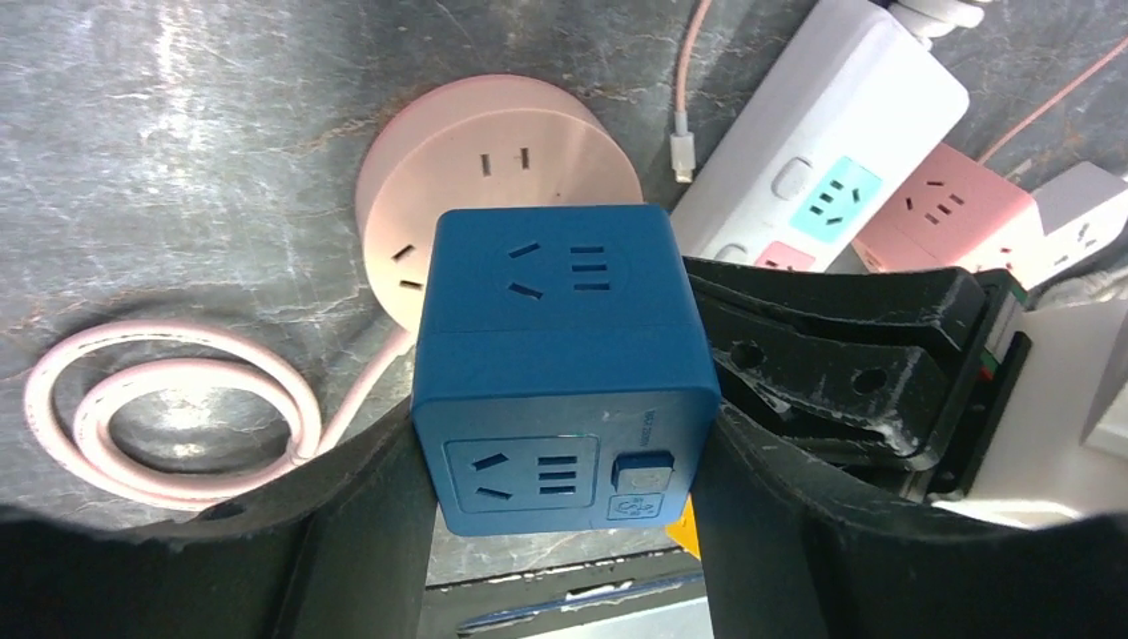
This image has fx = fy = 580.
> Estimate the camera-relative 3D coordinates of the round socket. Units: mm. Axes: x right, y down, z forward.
(-24, -53, 175)
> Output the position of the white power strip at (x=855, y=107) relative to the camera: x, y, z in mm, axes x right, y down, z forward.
(105, -79, 211)
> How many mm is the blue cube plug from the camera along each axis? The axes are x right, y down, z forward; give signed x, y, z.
(-1, 14, 104)
